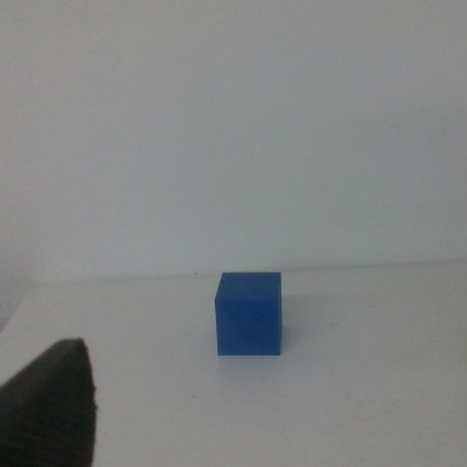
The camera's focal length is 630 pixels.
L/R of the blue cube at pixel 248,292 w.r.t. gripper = Left
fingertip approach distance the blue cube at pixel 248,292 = 0.354 metres
